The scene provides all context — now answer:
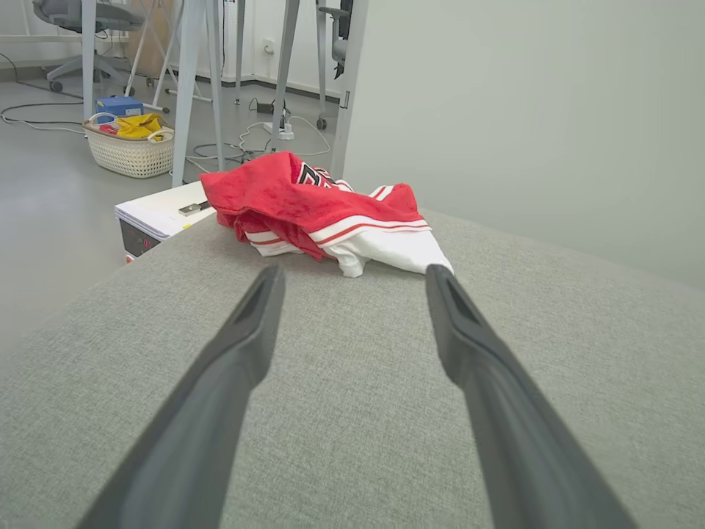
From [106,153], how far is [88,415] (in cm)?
136.7

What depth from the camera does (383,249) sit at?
1.079 feet

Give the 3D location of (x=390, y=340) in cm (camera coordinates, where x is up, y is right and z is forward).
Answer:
(-5.9, 2.9, 28.4)

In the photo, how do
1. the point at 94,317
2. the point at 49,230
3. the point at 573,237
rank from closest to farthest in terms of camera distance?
the point at 94,317 < the point at 573,237 < the point at 49,230

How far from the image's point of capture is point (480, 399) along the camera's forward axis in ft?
0.231

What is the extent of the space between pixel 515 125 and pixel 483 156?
0.076 metres

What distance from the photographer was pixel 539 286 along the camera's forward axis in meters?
0.376

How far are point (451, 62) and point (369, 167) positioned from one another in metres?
0.256

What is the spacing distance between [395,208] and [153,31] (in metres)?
2.600

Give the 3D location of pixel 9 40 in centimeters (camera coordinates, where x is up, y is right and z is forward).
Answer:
(144.5, -221.3, 207.0)

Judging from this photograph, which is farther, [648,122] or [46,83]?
[46,83]

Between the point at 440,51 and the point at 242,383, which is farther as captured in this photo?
the point at 440,51

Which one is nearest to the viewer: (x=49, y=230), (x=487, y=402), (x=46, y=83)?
(x=487, y=402)

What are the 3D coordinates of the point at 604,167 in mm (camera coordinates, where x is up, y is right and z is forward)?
(170, 438, 623)

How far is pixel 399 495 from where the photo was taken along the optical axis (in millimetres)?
201

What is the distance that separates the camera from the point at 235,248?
0.365 metres

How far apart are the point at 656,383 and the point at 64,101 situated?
273.8 cm

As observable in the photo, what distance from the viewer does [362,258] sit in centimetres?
34.7

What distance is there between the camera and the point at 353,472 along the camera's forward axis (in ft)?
0.680

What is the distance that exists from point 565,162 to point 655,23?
23.0 cm

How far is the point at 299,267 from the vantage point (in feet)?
1.132

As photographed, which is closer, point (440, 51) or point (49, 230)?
point (440, 51)

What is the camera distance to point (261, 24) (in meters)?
2.805
